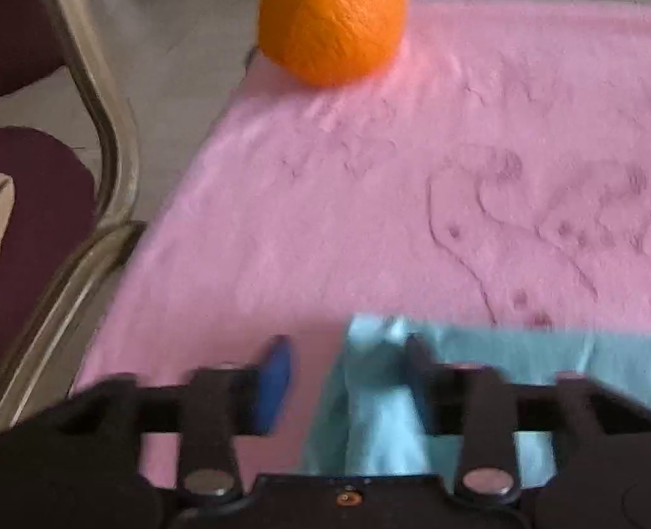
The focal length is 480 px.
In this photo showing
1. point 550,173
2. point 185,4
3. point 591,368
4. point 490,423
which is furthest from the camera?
point 185,4

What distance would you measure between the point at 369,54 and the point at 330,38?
0.087 feet

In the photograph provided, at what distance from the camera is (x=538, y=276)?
18.2 centimetres

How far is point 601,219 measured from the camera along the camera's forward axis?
187mm

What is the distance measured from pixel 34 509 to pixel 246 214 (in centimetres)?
21.1

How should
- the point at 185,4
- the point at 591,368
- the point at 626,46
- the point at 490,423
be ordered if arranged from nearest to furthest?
the point at 490,423 → the point at 591,368 → the point at 626,46 → the point at 185,4

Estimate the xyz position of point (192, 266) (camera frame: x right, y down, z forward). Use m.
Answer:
(-0.068, 0.002, 0.240)

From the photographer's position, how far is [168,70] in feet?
4.115

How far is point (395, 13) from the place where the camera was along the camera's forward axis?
0.834 ft

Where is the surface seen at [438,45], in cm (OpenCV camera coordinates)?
(7.6, -14.8, 29.3)

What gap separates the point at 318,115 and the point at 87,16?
0.550 feet

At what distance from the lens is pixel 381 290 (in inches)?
7.93

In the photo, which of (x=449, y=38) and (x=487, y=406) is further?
(x=449, y=38)

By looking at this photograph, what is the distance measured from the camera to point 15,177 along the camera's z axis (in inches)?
9.95

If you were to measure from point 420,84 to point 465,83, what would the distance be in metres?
0.028

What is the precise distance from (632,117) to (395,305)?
169 mm

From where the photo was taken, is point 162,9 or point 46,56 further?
point 162,9

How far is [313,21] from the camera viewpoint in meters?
0.241

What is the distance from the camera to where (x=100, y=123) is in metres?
0.287

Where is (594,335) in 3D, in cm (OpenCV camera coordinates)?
(10.0, 2.8, 15.7)

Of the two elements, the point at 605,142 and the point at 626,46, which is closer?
the point at 605,142

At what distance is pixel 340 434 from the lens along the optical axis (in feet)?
0.508

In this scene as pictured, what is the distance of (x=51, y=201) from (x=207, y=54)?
1.136 metres
